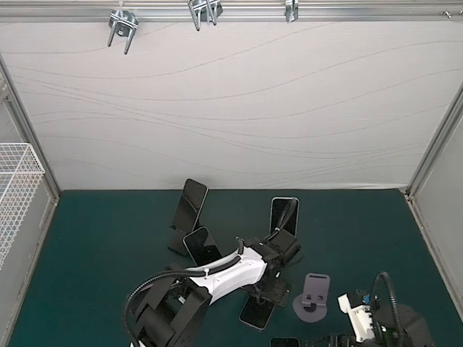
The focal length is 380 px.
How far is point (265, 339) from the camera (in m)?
0.91
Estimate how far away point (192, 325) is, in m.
0.56
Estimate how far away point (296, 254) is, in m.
0.85
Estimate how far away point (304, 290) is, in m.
0.92
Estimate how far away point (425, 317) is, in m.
0.57
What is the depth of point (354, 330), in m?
0.68
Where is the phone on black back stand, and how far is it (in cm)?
(189, 200), 138.7 cm
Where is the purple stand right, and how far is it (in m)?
(311, 306), 0.918 m
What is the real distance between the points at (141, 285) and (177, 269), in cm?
8.7
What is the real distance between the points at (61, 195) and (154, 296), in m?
0.81
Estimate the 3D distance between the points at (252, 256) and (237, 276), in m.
0.07
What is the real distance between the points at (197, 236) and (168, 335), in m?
0.40
